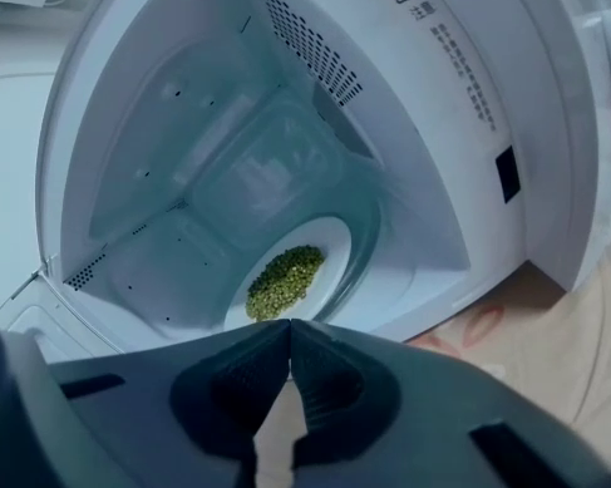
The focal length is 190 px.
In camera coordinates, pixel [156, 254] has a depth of twenty-two centimetres.
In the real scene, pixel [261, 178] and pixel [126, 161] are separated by nineteen centimetres, point to point.
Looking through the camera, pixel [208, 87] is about fourteen centimetres away.
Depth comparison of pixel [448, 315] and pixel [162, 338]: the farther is pixel [162, 338].
